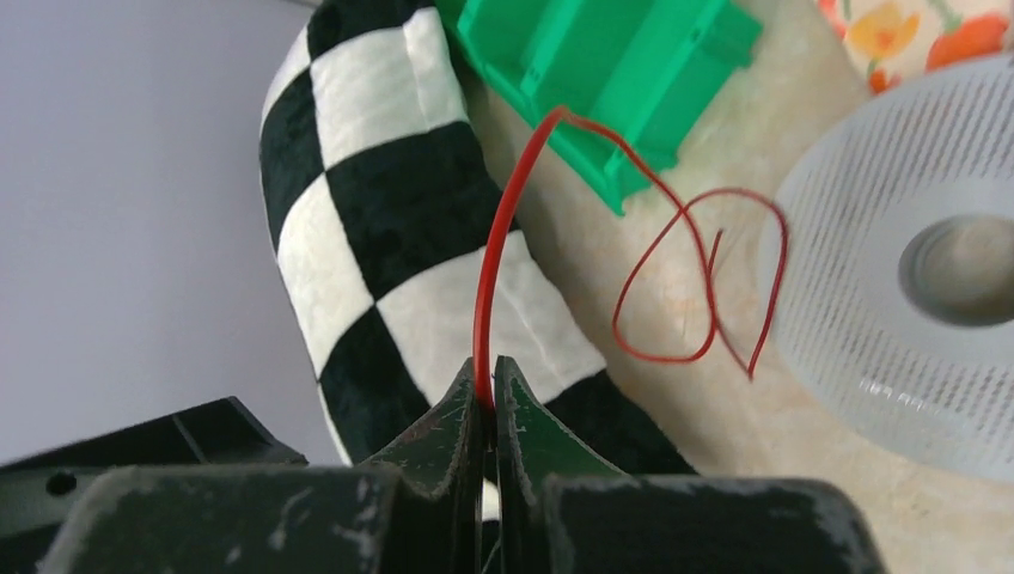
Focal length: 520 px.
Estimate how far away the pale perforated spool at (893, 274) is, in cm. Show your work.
Real size ≈ 18.7 cm
Opposite edges: (893, 91), (893, 450)
Size in the image = 450 − 91 = 359 px
Depth = focal length × real size / size in the image = 520 × 18.7 / 359 = 27.1 cm
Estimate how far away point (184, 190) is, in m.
0.75
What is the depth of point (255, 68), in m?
0.81
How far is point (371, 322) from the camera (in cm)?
45.0
